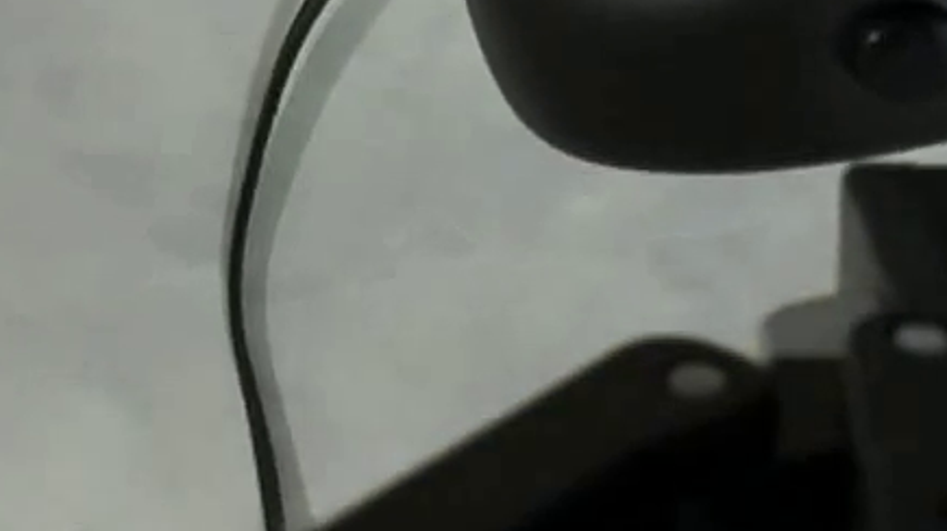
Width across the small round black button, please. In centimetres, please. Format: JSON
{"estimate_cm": 1.5}
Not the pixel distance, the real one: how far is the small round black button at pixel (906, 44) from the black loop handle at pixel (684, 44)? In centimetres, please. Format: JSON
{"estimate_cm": 3.1}
